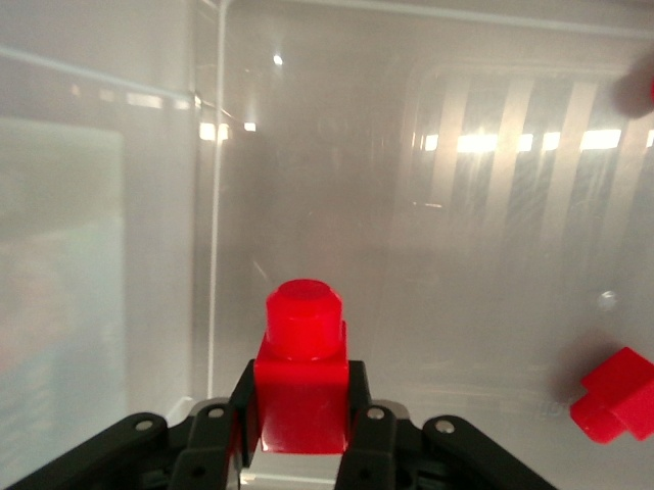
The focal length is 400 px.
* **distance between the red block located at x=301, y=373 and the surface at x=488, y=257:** 156 millimetres
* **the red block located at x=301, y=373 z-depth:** 134 millimetres
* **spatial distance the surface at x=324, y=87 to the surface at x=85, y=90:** 135 millimetres
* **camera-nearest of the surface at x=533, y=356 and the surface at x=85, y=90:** The surface at x=85, y=90
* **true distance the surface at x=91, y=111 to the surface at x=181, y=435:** 196 millimetres
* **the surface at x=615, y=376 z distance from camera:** 246 millimetres
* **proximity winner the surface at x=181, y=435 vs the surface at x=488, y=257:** The surface at x=181, y=435
